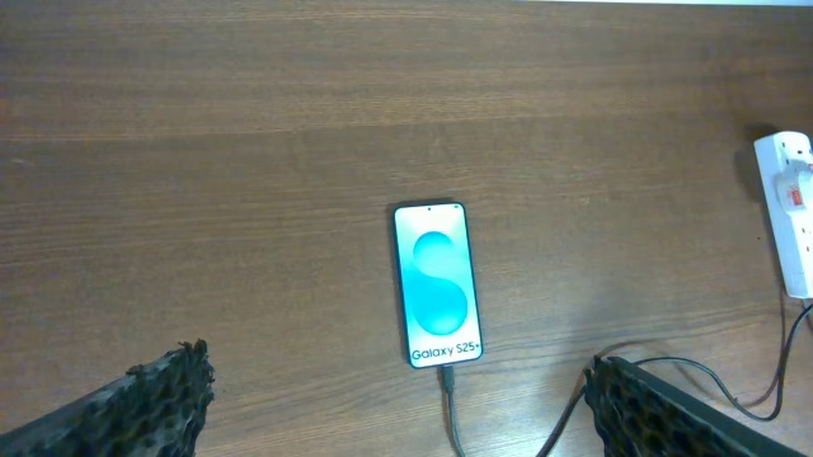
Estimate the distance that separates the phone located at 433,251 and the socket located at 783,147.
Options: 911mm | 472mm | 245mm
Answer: 472mm
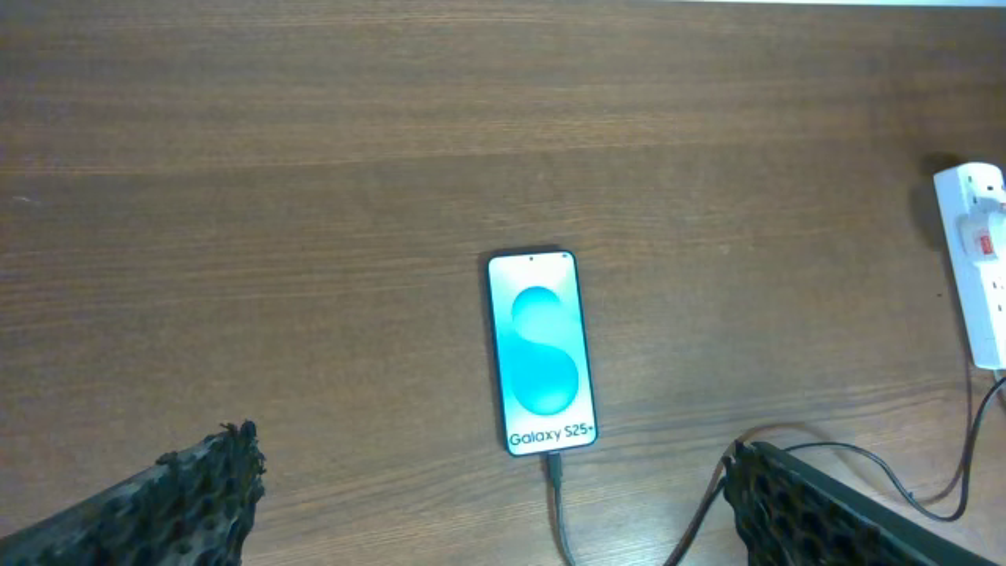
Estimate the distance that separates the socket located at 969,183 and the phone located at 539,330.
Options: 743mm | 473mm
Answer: 473mm
